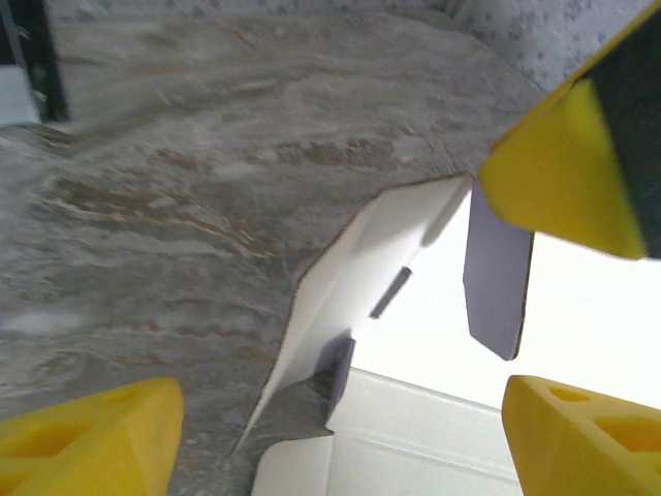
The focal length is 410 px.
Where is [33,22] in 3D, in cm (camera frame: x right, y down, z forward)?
(-16.8, -12.6, 22.4)

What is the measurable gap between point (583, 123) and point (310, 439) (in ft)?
0.619

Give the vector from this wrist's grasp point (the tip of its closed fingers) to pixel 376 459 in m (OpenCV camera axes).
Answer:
(0.020, 0.075, 0.117)

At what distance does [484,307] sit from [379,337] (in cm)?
13.9

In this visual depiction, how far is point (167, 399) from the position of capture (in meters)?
0.087

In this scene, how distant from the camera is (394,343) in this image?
0.256 metres

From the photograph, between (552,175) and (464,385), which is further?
(464,385)

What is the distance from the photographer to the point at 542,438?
77mm

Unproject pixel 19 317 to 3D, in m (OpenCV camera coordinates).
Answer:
(-0.154, 0.034, 0.195)

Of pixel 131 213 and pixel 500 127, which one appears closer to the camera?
pixel 131 213

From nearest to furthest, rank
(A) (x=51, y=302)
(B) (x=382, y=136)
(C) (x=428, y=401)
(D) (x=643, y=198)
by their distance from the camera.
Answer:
(D) (x=643, y=198) → (A) (x=51, y=302) → (C) (x=428, y=401) → (B) (x=382, y=136)

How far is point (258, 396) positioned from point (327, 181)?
0.585 ft

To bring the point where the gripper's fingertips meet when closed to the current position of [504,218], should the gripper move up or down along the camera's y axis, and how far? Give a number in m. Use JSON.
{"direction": "up", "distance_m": 0.043}

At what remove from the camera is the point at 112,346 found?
20.1cm

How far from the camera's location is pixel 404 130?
0.409 metres

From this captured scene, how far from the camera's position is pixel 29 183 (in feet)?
0.785

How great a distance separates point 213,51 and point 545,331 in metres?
0.382

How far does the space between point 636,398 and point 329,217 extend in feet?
0.865

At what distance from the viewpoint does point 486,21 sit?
2.314ft

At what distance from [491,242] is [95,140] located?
0.271 metres

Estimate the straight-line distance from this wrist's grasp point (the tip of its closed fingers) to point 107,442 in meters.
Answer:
0.047

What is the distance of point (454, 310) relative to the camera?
0.947 feet

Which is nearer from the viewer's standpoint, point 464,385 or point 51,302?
point 51,302

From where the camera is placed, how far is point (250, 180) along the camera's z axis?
0.299 metres

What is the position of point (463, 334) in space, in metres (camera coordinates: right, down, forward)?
(0.088, 0.059, 0.278)

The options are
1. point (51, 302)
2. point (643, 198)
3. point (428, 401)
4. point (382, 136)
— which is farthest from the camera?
point (382, 136)

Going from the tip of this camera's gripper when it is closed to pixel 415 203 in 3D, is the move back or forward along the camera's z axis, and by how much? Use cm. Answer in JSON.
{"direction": "forward", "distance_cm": 4.3}
